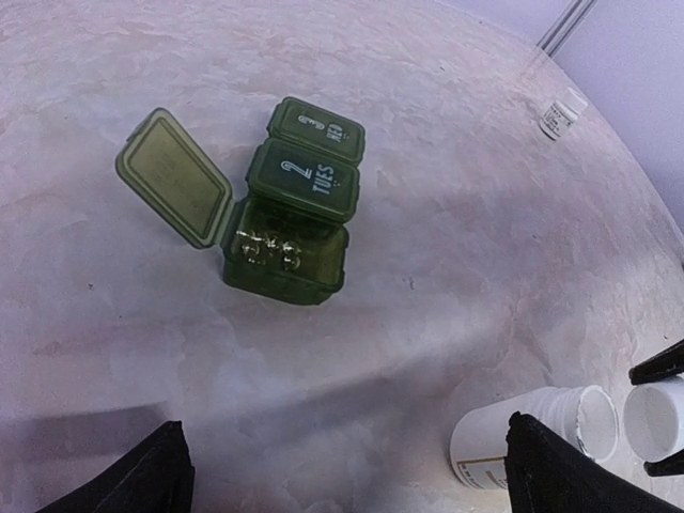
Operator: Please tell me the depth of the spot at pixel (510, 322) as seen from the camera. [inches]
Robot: 6.7 in
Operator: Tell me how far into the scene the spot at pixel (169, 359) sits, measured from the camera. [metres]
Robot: 0.109 m
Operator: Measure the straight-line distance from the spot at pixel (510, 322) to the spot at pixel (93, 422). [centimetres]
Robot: 17.8 cm
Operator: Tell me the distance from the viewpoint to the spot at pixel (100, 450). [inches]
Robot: 3.4 in
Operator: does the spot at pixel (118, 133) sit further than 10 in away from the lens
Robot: No
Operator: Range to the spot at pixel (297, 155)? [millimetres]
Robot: 139 mm
